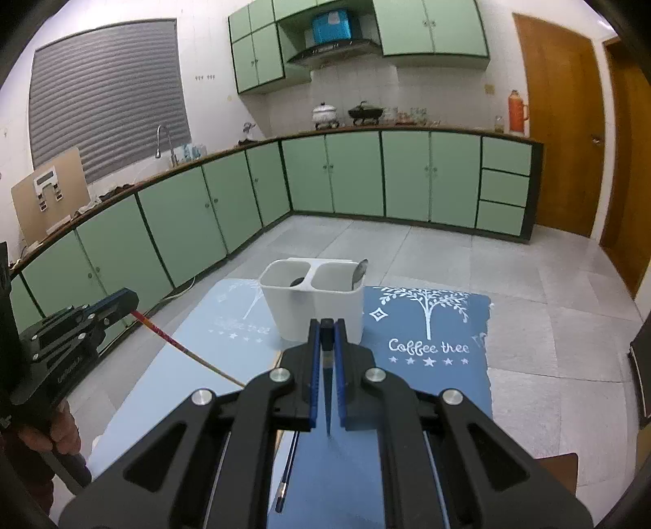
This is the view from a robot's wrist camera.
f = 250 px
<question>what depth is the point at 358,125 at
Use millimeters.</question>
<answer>1887 mm</answer>
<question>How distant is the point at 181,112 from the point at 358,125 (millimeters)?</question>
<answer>1577 mm</answer>
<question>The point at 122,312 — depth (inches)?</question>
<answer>5.9 in</answer>
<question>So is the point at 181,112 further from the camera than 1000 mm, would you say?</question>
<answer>yes</answer>
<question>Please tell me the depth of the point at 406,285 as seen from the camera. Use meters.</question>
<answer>1.299 m</answer>
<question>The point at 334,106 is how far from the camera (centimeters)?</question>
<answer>212.0 cm</answer>
